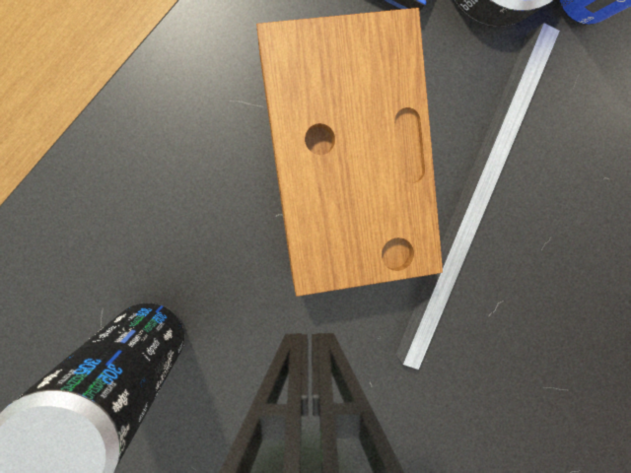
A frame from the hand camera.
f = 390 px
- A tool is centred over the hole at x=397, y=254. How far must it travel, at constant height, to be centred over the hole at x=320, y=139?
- 87 mm
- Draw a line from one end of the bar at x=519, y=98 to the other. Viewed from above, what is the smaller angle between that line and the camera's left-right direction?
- 69 deg
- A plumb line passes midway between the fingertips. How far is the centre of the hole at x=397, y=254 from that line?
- 69 mm
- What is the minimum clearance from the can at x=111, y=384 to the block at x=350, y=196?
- 89 mm
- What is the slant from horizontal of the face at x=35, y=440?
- 0 deg
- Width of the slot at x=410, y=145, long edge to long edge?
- 17 mm
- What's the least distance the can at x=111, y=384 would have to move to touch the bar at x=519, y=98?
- 167 mm
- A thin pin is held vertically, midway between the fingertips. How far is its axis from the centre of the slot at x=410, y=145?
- 104 mm
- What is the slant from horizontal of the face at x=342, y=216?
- 0 deg
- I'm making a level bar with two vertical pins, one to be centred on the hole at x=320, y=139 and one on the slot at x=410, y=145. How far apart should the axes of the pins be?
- 56 mm
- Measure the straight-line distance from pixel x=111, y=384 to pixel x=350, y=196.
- 161 mm
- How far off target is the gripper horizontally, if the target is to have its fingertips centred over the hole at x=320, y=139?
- 78 mm
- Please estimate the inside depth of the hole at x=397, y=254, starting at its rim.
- 9 mm
